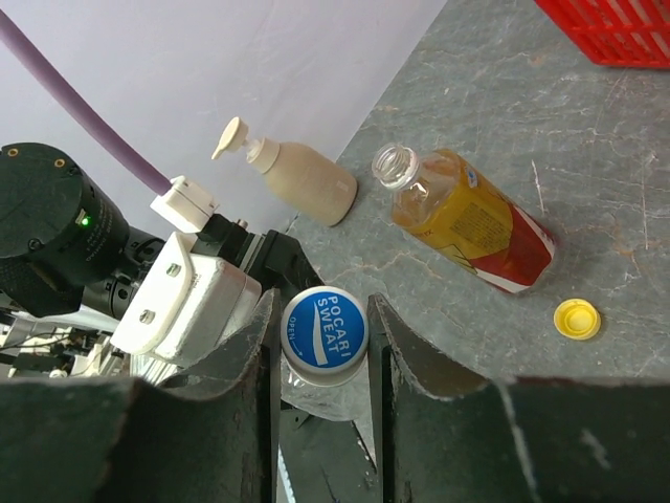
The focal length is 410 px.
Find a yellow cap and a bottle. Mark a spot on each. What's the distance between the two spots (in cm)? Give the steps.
Yellow cap: pixel (576, 316), depth ≈ 31.4 cm
Bottle: pixel (445, 203), depth ≈ 28.4 cm
Difference across the image ≈ 13.8 cm
Depth difference = 31.4 - 28.4 = 3.0 cm
Straight-line distance = √(difference across the image² + depth difference²) = √(13.8² + 3.0²) = 14.1 cm
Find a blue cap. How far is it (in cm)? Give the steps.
Pixel: (325, 322)
Edge pixels: (325, 286), (325, 385)
Size in pixels = 385 - 286 = 99 px
True size ≈ 3.1 cm
Distance from the camera = focal length · true size / size in pixels = 410 · 3.1 / 99 = 12.8 cm
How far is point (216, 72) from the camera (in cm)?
65.0
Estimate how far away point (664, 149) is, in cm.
32.1
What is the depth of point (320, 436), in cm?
48.0
